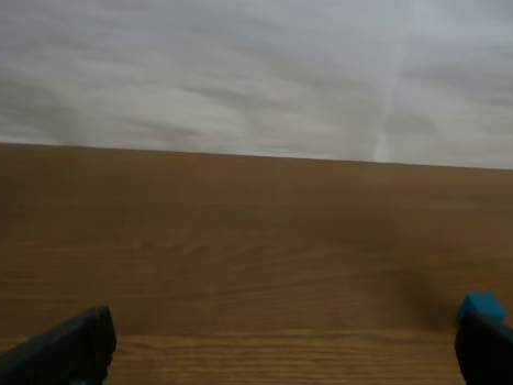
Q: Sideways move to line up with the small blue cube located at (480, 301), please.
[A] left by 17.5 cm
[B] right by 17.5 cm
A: B
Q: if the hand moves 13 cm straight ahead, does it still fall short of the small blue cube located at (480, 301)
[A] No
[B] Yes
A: B
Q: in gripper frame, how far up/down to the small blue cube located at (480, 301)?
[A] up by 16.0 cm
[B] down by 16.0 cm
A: B
